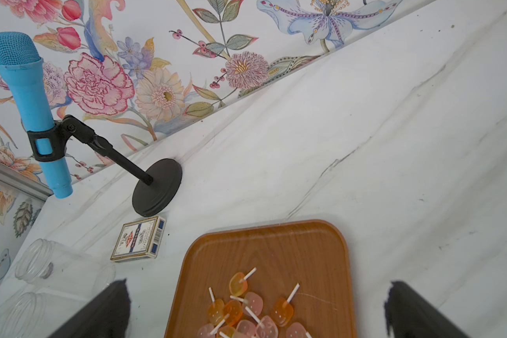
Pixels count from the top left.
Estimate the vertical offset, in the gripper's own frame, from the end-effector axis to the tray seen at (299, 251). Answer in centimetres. Down by 14.0 centimetres
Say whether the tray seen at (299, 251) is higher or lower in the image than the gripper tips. Higher
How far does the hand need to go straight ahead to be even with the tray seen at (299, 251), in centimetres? ~15.7 centimetres
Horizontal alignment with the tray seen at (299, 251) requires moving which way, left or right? Right
